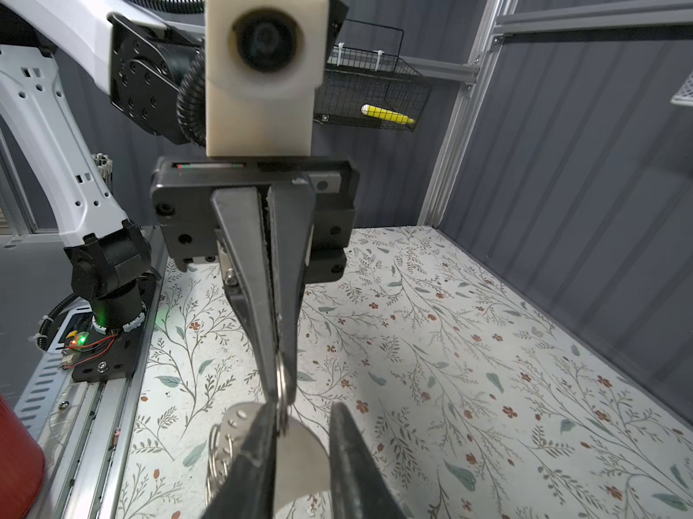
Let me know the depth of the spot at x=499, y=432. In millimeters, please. around 403 millimeters
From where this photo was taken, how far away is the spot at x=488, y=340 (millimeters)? around 542 millimeters
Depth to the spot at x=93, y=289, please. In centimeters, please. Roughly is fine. around 32 centimeters
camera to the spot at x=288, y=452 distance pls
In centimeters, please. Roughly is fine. around 7 centimeters
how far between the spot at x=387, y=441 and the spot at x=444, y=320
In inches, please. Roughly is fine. around 10 inches
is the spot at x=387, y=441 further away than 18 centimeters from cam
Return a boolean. true
